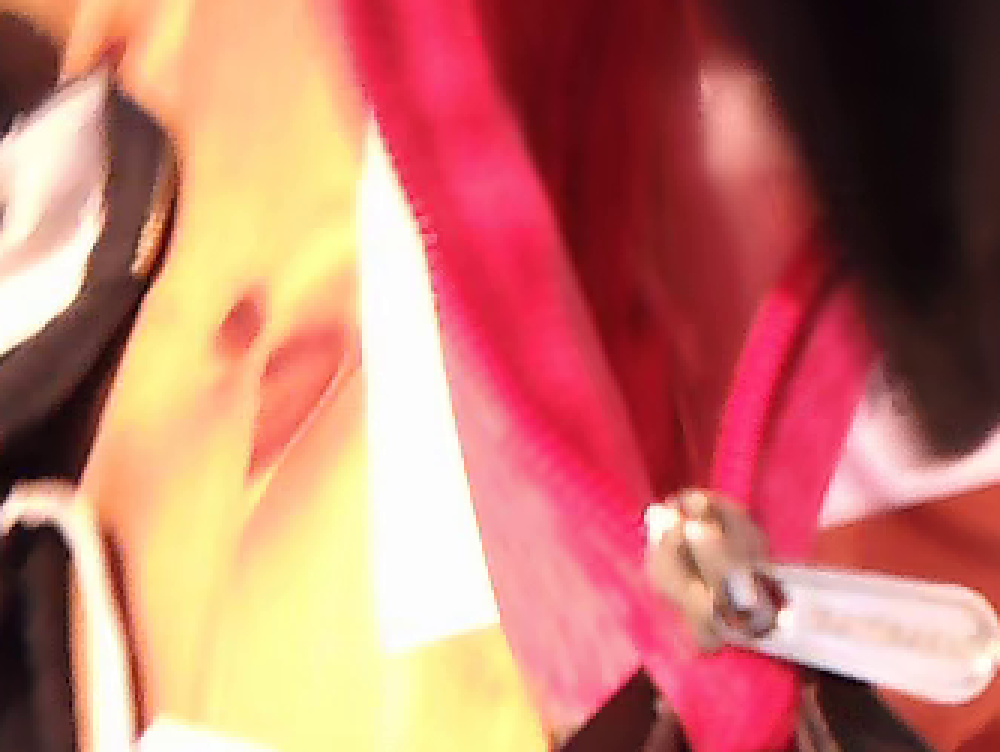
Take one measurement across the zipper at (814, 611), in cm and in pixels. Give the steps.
True span ≈ 3.3 cm
Endpoints: (646, 548), (991, 678)
Apparent span = √((991 - 646)² + (678 - 548)²) = 369 px
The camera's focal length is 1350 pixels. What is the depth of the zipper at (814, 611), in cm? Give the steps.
Distance = focal length · true span / apparent span = 1350 · 3.3 / 369 = 12.1 cm
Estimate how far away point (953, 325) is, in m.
0.110
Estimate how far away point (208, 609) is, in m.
0.297
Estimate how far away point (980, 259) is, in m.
0.107
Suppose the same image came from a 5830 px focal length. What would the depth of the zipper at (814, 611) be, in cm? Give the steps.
Distance = focal length · true span / apparent span = 5830 · 3.3 / 369 = 52.1 cm
